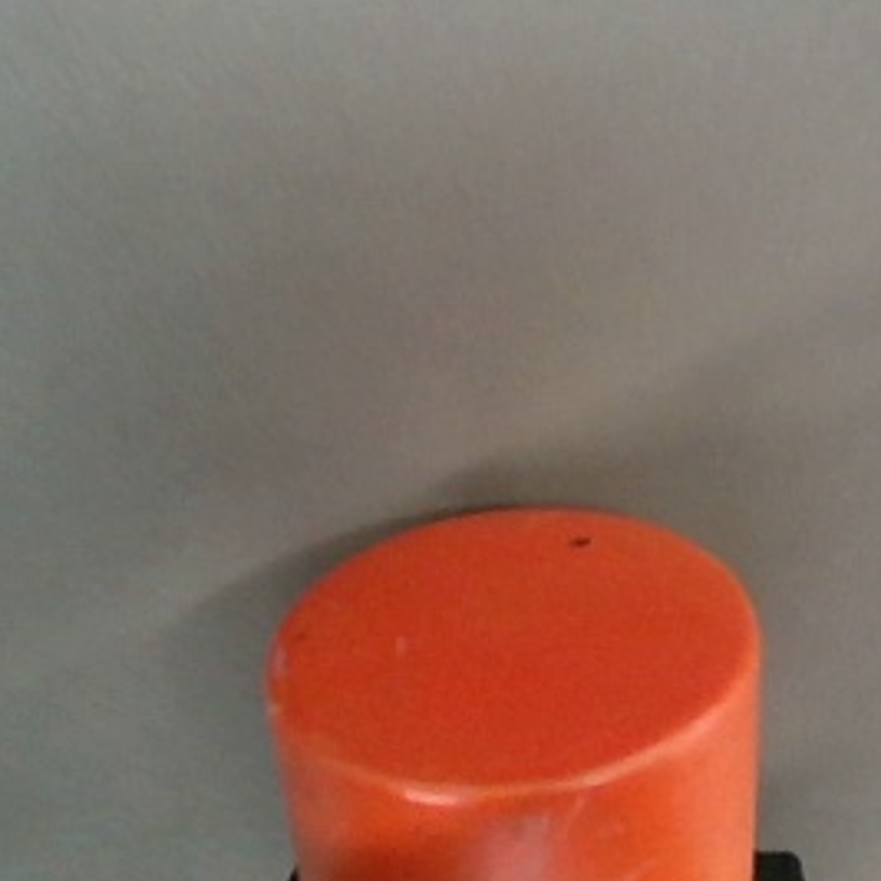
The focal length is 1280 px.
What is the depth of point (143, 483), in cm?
13.6
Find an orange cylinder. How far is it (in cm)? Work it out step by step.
Pixel: (513, 697)
Edges: (298, 862), (750, 862)
Apparent span = 750 - 298 = 452 px
Physical span ≈ 4.1 cm
Depth = focal length · physical span / apparent span = 1280 · 4.1 / 452 = 11.6 cm
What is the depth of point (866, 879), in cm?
17.7
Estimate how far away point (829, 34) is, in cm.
12.7
